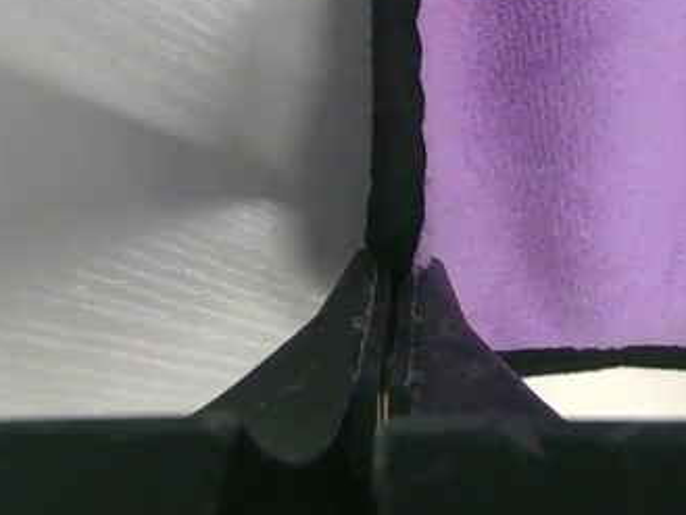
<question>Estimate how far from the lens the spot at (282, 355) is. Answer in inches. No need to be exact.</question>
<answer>4</answer>
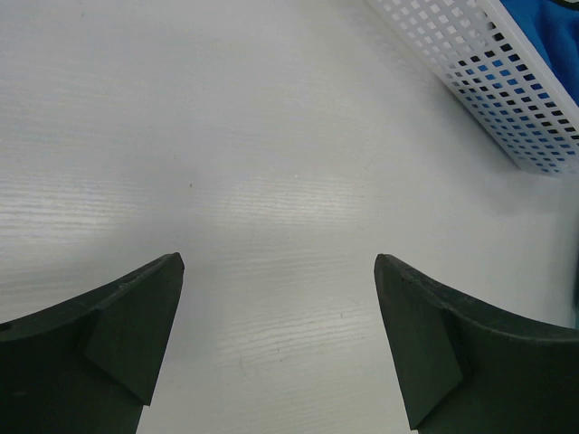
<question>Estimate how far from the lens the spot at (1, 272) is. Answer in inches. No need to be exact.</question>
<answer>8</answer>
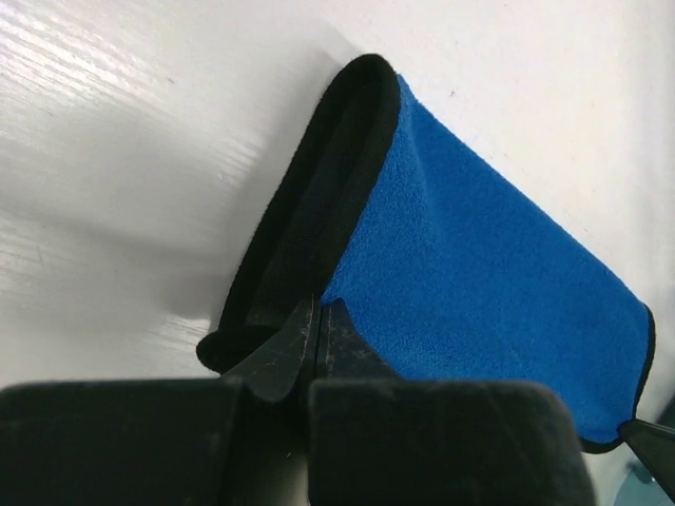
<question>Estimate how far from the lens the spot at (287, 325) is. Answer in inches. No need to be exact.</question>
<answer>4</answer>
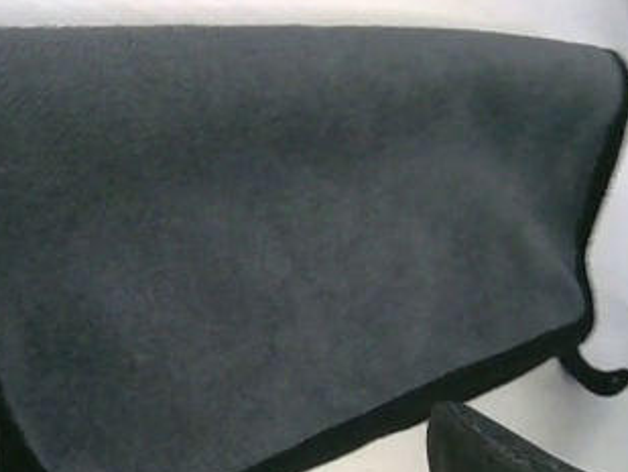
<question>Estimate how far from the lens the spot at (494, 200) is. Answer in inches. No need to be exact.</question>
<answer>13</answer>
